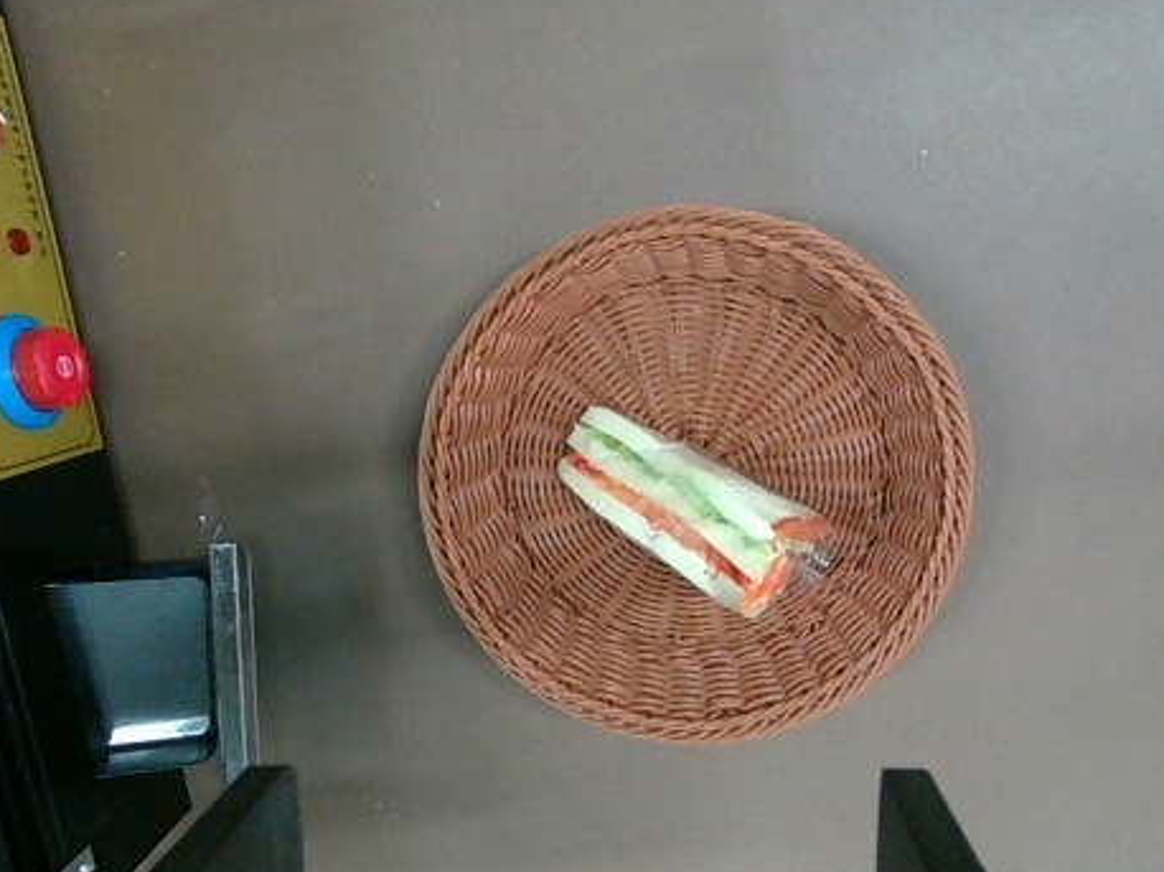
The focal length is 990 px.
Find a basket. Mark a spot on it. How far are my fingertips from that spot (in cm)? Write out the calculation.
Where the fingertips would meet: at (597, 784), depth: about 16.3 cm
Basket: at (733, 329), depth: about 54.1 cm
Ahead = object depth - fingertip depth = 54.1 - 16.3 = 37.8 cm
Right of the fingertips: about 4.7 cm
Down from the fingertips: about -12.9 cm
Distance = sqrt(ahead^2 + right^2 + down^2) = sqrt(37.8^2 + 4.7^2 + (-12.9)^2) = 40.2 cm
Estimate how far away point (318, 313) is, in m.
0.56
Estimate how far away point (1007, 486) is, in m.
0.58
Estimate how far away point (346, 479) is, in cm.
58.3
